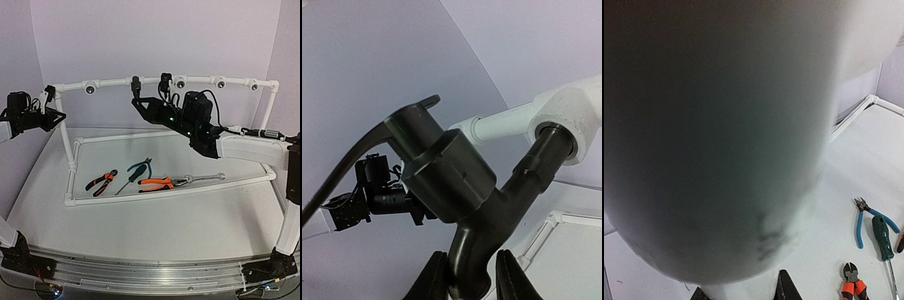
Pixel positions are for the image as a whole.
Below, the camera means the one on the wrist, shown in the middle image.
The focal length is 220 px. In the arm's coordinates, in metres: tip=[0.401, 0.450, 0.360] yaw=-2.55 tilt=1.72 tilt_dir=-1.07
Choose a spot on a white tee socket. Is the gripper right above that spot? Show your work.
White tee socket: pixel (572, 116)
Spot straight below the gripper: (473, 260)
Offset right in the picture ≈ 0.078 m
Offset up in the picture ≈ 0.030 m
Picture right, in the arm's axes = (cos(yaw), sin(yaw)) = (cos(-2.55), sin(-2.55)) = (-0.830, -0.558)
Picture up, in the arm's axes = (-sin(yaw), cos(yaw)) = (0.558, -0.830)
Move = offset right × picture right + offset up × picture up = 0.078 × (-0.830, -0.558) + 0.030 × (0.558, -0.830) = (-0.048, -0.068) m
Target = tip + move = (0.401, 0.450) + (-0.048, -0.068) = (0.353, 0.382) m
Length of the move = √((-0.048)² + (-0.068)²) = 0.083 m
Lined up (within 0.02 m)? 0.083 ≥ 0.02, so no
